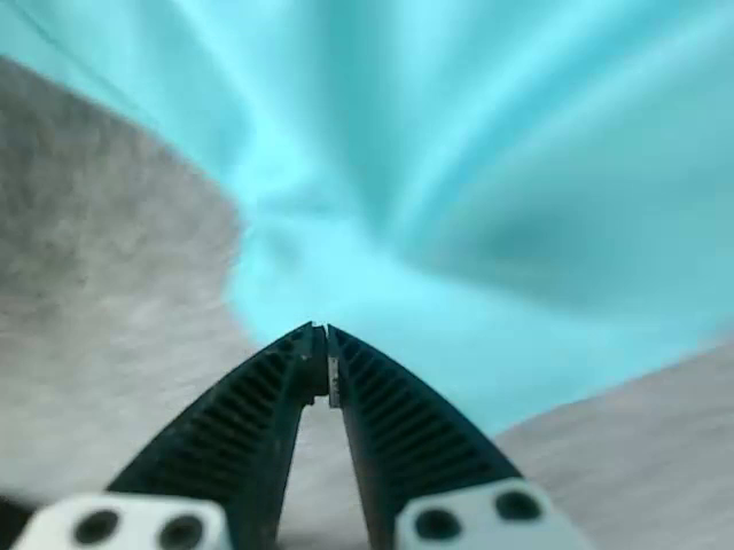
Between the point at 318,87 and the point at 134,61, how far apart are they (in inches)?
1.90

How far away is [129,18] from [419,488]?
0.412 feet

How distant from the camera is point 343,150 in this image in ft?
0.462

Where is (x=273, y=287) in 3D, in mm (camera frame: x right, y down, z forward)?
(-29, 6, 173)

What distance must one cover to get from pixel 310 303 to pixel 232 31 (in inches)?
3.34

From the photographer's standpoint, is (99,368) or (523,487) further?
(99,368)

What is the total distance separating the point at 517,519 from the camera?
7.7 cm

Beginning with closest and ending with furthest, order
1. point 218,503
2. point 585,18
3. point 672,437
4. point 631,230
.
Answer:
point 218,503
point 585,18
point 631,230
point 672,437

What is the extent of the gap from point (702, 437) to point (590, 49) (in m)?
0.157

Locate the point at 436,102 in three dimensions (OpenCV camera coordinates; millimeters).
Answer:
(19, -42, 131)

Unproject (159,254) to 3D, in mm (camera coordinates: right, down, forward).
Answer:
(-66, -4, 173)

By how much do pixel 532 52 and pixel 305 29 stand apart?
0.054m

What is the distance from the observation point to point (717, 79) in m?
0.123

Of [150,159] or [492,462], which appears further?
[150,159]

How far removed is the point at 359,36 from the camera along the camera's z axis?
12.4 cm

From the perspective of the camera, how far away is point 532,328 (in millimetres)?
171

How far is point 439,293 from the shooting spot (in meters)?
0.164

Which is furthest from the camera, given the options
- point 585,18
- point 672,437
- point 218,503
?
point 672,437

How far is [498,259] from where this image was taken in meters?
0.155

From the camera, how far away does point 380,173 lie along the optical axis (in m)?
0.143

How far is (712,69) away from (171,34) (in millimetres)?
130

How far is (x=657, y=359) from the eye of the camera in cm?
17.6

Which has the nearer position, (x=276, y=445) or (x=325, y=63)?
(x=276, y=445)
